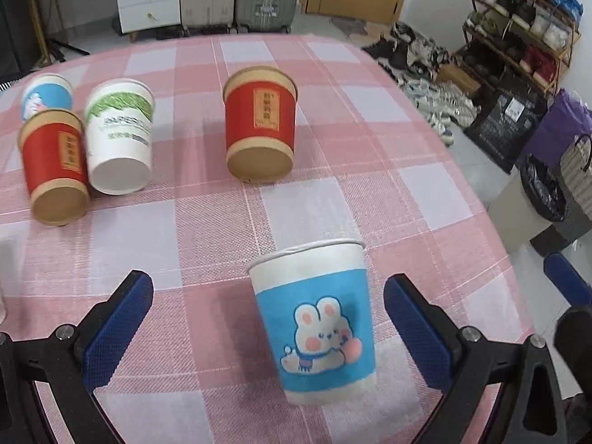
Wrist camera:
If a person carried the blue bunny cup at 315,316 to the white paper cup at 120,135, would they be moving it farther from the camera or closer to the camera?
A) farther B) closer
A

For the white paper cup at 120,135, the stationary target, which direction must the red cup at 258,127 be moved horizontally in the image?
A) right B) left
B

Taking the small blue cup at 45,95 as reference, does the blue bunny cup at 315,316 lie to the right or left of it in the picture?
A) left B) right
B

